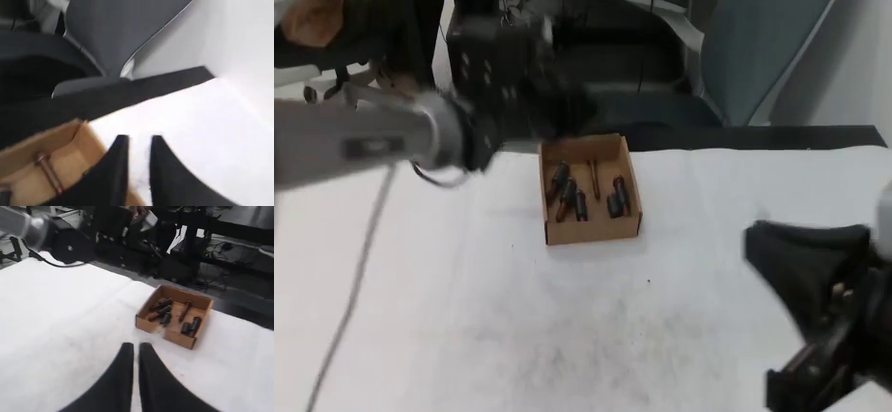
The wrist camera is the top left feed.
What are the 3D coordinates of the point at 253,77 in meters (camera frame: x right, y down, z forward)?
(0.320, -0.046, 0.590)

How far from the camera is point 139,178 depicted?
0.32 metres

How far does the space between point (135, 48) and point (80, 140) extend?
0.45 m

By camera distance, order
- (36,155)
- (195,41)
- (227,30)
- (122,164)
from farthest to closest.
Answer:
(195,41) → (227,30) → (36,155) → (122,164)

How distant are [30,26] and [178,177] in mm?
1640

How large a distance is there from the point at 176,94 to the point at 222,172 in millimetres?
190

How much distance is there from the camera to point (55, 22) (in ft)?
4.29

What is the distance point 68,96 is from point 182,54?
485mm

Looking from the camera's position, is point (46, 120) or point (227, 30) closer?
point (46, 120)

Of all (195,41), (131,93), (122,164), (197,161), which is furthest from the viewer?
(195,41)

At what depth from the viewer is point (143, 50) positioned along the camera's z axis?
33.63 inches

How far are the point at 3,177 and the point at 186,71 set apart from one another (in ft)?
1.60

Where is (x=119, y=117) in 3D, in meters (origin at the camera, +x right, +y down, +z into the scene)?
(-0.032, 0.042, 0.373)

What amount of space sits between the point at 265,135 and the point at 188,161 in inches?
11.57

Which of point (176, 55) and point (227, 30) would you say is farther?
point (176, 55)

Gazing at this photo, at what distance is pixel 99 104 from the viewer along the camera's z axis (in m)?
0.38

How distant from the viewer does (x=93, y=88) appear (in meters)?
0.40

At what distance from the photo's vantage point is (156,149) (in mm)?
98

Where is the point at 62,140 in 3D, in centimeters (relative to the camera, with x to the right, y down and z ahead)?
(-9.9, 6.1, 28.1)

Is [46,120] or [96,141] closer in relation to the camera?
[96,141]

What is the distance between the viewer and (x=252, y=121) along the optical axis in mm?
569

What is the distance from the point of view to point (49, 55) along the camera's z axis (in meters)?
0.82

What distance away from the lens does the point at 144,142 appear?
36.2 centimetres
